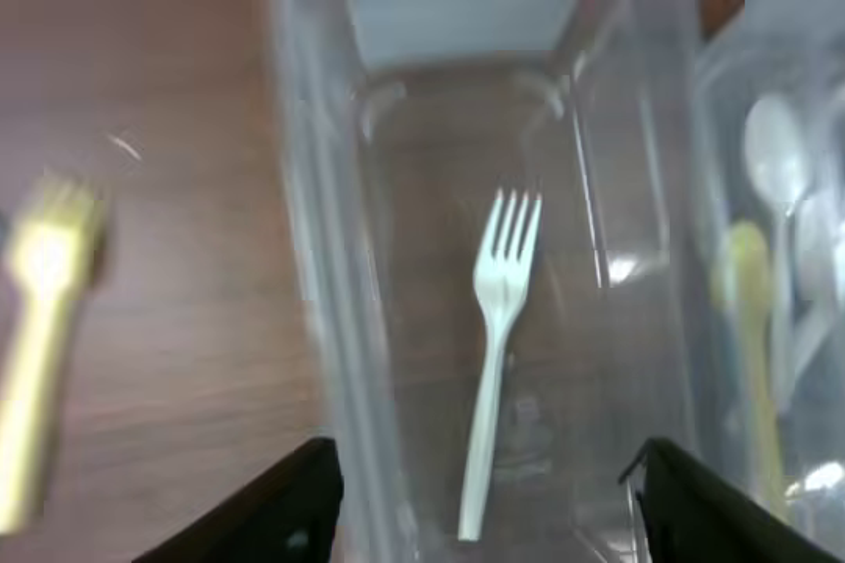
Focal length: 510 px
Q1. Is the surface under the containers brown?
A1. Yes, it's brown.

Q2. whats the distance to the yellowish fork at (39,338) from the gripper fingers
Give it in inches. Return JSON.
A2. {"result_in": 9.4}

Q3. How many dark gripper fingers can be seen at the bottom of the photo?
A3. There are two dark gripper fingers.

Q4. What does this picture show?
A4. Plastic cutlery and clear plastic containers sit on a brown wooden surface, with dark gripper fingers at the bottom edge.

